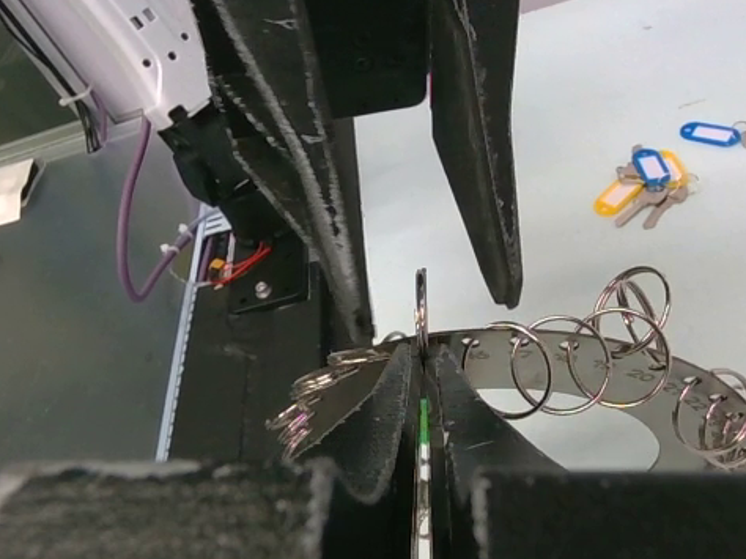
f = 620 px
Measured at the fingertips, my distance to the yellow tag at (609, 202) is 38.7 cm.
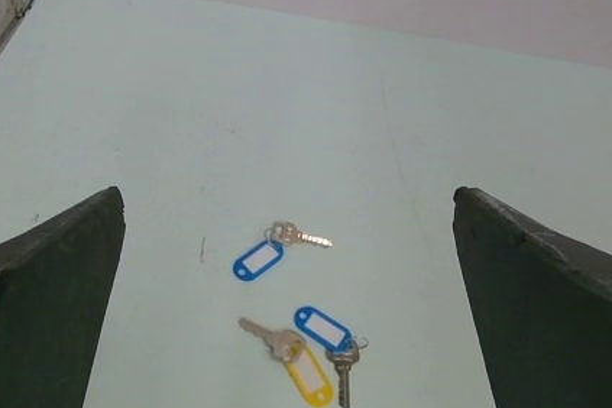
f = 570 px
Measured at the fingertips, my distance to the light yellow-tagged key is 30.4 cm.
